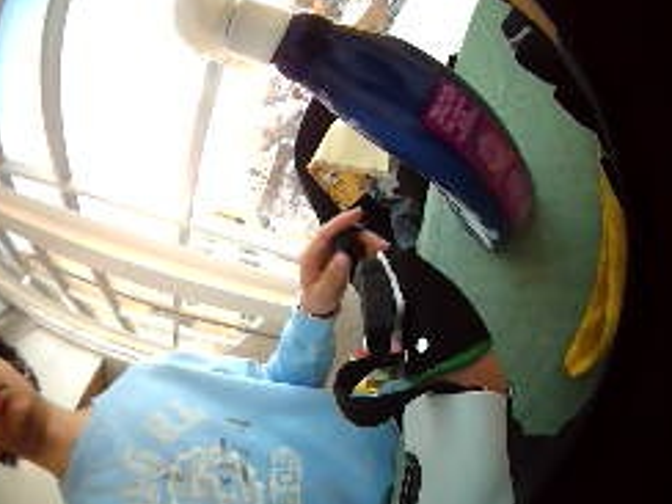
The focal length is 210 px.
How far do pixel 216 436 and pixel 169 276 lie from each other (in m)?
1.24

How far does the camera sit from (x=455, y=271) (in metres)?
0.23

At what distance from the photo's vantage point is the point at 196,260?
48.69 inches

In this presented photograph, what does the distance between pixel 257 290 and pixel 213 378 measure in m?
1.25

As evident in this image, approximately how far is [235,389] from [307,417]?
0.11 m

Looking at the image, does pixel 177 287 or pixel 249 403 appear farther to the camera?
pixel 177 287

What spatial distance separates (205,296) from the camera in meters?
1.21

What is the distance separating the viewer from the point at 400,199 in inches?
20.63

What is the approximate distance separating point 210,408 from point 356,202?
0.53m

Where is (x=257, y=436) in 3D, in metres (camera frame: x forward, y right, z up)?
(0.196, -0.074, -0.227)

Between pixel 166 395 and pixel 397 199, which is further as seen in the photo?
pixel 397 199

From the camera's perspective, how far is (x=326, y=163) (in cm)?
51.4

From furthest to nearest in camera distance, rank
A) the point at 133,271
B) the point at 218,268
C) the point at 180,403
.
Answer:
the point at 218,268 → the point at 133,271 → the point at 180,403

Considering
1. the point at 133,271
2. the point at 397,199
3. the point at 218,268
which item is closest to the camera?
the point at 397,199

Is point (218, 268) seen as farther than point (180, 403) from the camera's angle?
Yes

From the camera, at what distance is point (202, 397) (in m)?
0.21

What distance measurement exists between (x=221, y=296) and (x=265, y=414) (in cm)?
121.4

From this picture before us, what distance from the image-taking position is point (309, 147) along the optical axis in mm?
572

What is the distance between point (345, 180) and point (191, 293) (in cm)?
122.1

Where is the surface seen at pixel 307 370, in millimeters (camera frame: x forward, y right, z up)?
(358, -40, -214)

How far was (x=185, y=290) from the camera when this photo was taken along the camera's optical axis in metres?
1.13

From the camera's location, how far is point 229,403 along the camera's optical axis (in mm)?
224

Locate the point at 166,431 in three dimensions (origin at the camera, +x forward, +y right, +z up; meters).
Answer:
(0.148, -0.176, -0.223)
